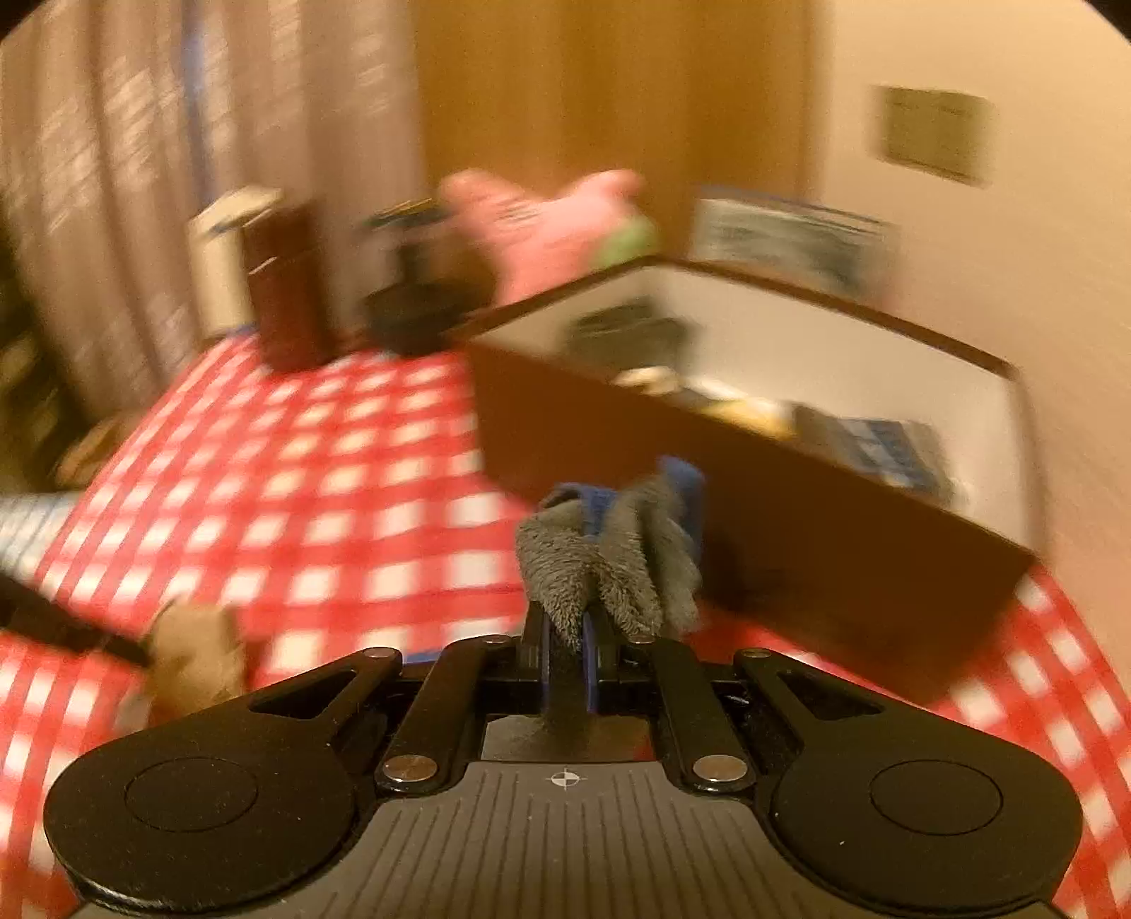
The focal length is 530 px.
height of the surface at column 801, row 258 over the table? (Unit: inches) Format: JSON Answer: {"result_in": 4.9}
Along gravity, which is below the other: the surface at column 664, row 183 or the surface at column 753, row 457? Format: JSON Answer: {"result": "surface at column 753, row 457"}
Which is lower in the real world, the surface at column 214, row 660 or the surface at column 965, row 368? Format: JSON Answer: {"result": "surface at column 214, row 660"}
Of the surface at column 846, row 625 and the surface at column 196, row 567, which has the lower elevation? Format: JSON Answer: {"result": "surface at column 196, row 567"}
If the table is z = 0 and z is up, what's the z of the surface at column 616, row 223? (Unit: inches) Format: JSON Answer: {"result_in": 5.3}
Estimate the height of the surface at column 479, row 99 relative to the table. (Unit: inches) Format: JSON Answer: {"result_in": 11.1}
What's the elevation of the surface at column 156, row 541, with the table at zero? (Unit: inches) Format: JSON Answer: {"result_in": 0.0}
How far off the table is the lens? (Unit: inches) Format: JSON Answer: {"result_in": 9.5}
